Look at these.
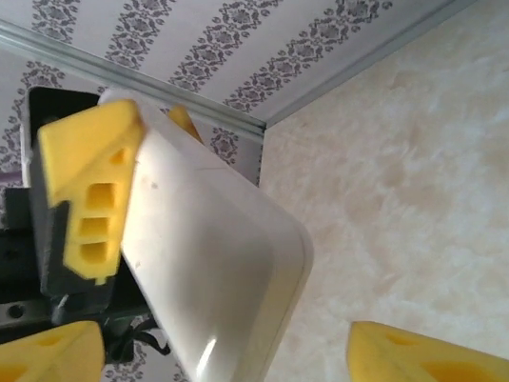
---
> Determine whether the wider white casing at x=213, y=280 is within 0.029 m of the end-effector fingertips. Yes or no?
yes
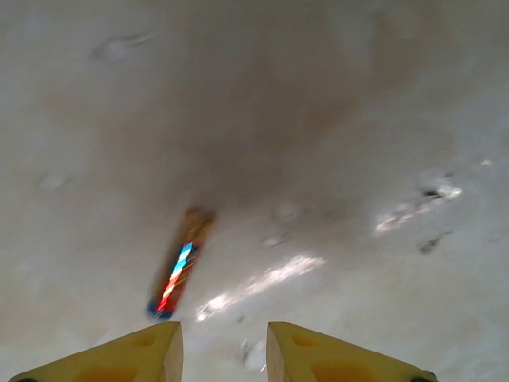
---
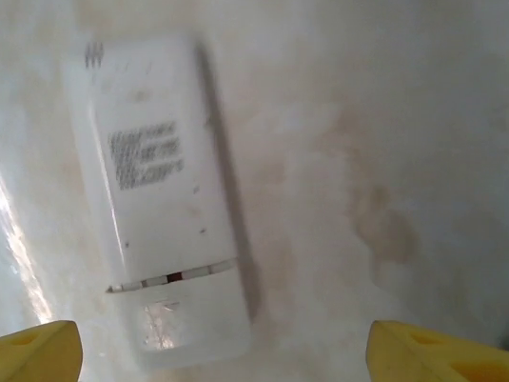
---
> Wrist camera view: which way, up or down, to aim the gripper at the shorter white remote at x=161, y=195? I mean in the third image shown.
up
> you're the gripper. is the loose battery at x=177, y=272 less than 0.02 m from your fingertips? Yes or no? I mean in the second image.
no
